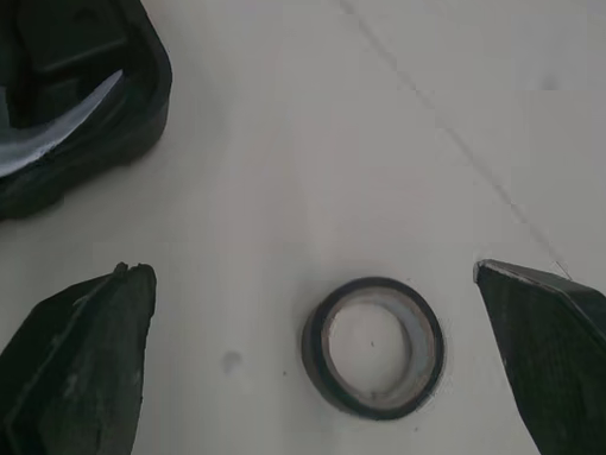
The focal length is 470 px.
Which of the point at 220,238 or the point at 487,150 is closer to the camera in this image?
the point at 220,238

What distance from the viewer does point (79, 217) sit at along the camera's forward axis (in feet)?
0.59

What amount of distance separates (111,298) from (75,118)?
12.0 cm

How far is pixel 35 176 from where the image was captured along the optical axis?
158 mm

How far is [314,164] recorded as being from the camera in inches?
8.27

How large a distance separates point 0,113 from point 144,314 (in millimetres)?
119

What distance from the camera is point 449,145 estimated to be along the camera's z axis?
23.2 cm

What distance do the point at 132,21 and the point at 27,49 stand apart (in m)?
0.04

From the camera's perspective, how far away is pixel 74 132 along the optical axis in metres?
0.17

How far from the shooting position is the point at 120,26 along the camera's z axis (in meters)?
0.19

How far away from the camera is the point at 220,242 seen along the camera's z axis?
0.617ft

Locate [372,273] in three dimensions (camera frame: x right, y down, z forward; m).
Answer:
(0.029, 0.019, 0.198)

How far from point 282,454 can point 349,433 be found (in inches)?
1.05

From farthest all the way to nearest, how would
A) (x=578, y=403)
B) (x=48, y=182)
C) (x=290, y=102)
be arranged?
(x=290, y=102)
(x=48, y=182)
(x=578, y=403)

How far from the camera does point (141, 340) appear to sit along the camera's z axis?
9.1 centimetres

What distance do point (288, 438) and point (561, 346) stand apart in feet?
0.40

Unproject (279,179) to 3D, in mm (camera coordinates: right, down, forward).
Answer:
(-11, -21, 203)

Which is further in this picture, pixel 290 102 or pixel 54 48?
pixel 290 102

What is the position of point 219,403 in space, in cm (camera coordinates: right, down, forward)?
(-3.1, 6.4, 16.8)

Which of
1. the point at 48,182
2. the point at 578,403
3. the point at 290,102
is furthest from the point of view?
the point at 290,102

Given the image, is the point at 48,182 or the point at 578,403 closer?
the point at 578,403

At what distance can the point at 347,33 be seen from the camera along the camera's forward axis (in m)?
0.24

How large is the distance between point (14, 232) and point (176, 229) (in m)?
0.06
